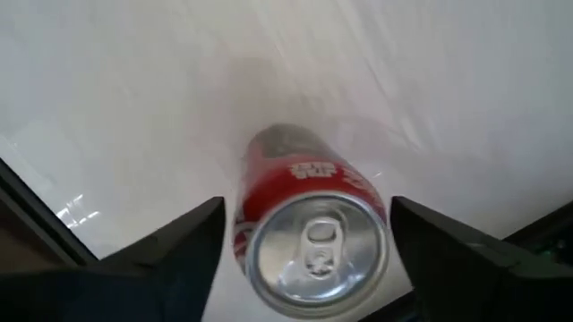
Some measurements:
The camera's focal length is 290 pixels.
Q: From where this photo was taken, how far away is the red can at <308, 227>? In m, please. Answer in JSON.
A: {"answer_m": 0.099}
Q: What is the distance between the camera and the spot at pixel <81, 95>? In m, please. Answer in JSON.
A: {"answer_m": 0.197}
Q: Depth of the spot at pixel <463, 57> from the viewer? In m, please. Answer in JSON.
A: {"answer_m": 0.204}
Q: I need to know if the spot at pixel <360, 139> is closer than 0.1 meters to the camera. Answer in JSON.
A: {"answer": false}
Q: From where this photo was taken, how far away is the spot at pixel <150, 198>? In m, please. Answer in JSON.
A: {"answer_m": 0.219}
Q: Which of the spot at pixel <252, 257> and the spot at pixel <414, 149> is at the greater distance from the camera? Answer in JSON.
A: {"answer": "spot at pixel <414, 149>"}
Q: In this picture, how far from the camera is the spot at pixel <32, 131>? In m, please. Answer in JSON.
A: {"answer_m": 0.202}
